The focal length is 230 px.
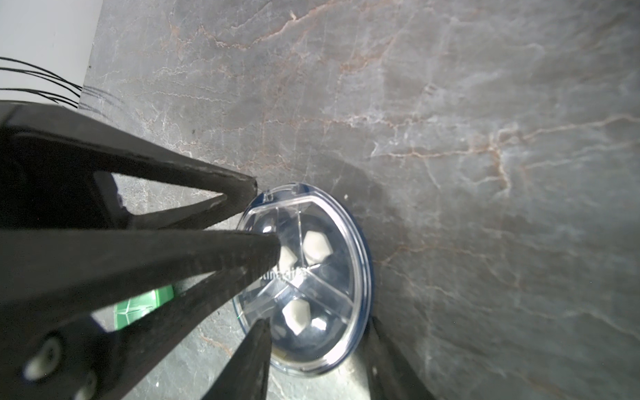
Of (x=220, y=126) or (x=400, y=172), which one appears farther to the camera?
(x=220, y=126)

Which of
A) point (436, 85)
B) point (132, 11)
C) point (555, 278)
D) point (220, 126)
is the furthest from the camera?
point (132, 11)

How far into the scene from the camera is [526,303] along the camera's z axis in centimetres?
7.4

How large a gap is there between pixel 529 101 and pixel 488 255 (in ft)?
0.162

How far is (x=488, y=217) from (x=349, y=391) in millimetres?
87

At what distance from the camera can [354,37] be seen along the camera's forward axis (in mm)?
112

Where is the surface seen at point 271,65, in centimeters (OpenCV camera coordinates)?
(-3.0, -7.7, 14.1)

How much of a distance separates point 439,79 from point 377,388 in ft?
0.359

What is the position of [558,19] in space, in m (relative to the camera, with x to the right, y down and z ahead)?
(0.077, -0.054, 0.074)

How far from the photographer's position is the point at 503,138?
8.0 cm

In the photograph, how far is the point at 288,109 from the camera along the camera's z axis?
13.0cm

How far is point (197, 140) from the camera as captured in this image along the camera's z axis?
0.176 metres

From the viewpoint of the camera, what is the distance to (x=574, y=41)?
2.84 inches

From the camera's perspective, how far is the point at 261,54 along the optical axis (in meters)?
0.146

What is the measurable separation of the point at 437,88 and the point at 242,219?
10.3 cm

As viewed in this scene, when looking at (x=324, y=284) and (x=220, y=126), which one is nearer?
(x=324, y=284)

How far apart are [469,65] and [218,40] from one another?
6.75 inches

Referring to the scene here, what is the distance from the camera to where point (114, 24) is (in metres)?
0.301

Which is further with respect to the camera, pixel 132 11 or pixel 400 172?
pixel 132 11

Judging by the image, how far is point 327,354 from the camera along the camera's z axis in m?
0.092

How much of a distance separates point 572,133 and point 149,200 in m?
0.272

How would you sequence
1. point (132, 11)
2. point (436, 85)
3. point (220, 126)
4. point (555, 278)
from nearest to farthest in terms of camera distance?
point (555, 278), point (436, 85), point (220, 126), point (132, 11)

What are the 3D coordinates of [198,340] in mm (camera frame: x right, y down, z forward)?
(-82, 88, 157)
